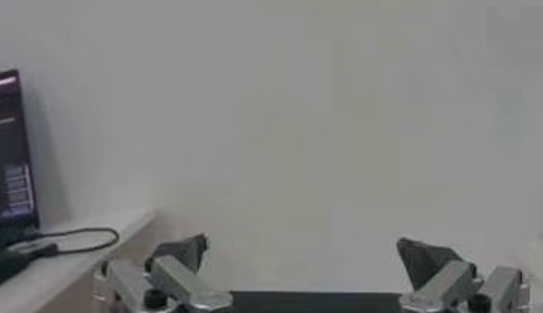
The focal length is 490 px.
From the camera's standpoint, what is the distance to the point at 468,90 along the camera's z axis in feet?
2.18

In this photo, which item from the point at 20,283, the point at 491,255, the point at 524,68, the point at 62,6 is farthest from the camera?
the point at 62,6

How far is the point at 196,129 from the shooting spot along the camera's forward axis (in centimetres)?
74.5

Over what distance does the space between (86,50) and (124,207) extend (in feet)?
0.82

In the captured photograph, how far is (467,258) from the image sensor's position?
70.1 cm

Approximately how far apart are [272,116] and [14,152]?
1.323 feet

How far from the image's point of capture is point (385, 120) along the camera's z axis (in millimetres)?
692

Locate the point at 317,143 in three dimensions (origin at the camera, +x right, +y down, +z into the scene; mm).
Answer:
(68, -20, 715)

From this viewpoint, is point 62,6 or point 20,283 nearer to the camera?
point 20,283

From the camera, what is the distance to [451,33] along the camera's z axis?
0.66 m

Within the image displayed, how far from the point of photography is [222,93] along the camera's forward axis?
28.74 inches

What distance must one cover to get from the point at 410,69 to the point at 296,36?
6.57 inches

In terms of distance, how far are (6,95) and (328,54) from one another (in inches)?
19.53

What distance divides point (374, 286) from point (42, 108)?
58.4 centimetres

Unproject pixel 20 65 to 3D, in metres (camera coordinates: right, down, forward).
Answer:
(-0.400, -0.146, 0.784)

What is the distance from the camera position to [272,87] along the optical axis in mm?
714

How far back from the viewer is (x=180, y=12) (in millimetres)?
723

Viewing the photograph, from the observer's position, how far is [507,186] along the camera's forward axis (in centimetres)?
67.5

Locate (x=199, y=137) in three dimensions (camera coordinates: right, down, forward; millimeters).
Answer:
(-108, -30, 747)

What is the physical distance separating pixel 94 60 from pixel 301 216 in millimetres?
396

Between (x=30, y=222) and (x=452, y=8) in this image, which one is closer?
(x=452, y=8)

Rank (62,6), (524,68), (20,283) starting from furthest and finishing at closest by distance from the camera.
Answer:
(62,6) > (524,68) > (20,283)

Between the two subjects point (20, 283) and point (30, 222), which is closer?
point (20, 283)
